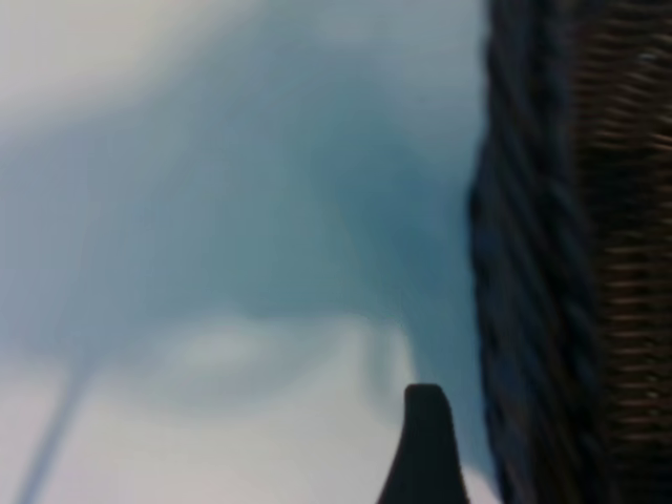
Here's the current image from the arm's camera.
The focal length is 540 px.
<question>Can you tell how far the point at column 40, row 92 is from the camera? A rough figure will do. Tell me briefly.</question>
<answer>About 186 millimeters.</answer>
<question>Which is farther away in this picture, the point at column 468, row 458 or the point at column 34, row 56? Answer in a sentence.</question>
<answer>The point at column 468, row 458 is the farther one.</answer>
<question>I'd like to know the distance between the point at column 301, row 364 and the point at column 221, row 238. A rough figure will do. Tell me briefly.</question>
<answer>55 millimeters</answer>
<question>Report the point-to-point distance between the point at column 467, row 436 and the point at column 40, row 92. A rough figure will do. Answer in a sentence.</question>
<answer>I get 202 millimeters.</answer>
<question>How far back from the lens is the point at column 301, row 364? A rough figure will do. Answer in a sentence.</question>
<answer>Its depth is about 202 millimeters.</answer>
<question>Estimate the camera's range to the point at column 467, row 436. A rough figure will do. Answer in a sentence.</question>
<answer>I'd say 219 millimeters.</answer>
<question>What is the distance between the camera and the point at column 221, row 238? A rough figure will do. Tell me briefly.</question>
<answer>Roughly 198 millimeters from the viewpoint.</answer>
